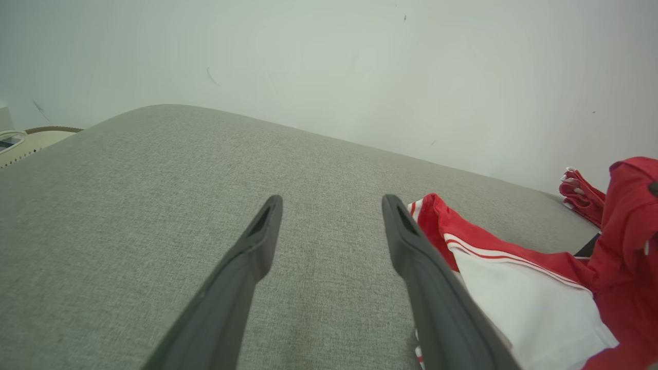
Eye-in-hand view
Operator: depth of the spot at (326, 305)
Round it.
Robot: 18 centimetres.
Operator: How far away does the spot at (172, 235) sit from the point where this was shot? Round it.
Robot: 20 centimetres or so.
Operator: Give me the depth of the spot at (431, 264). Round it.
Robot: 7 centimetres from the camera.
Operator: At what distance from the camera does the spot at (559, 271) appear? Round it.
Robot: It's 22 centimetres away.
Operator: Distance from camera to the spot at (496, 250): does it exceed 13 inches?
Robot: no
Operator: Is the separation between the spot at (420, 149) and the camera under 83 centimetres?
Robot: yes
